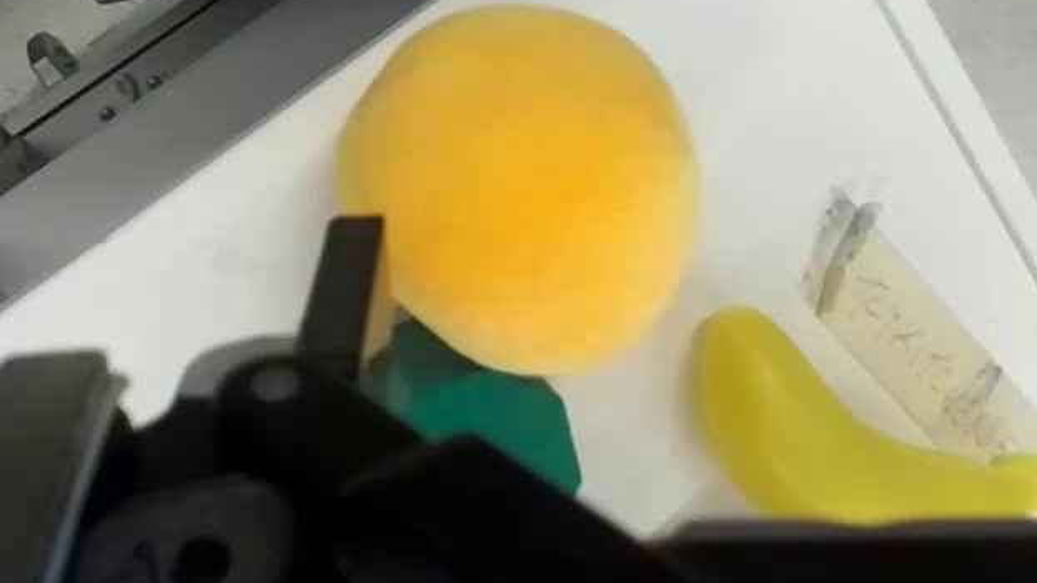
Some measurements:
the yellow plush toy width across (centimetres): 6.3
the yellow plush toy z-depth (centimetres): 20.1
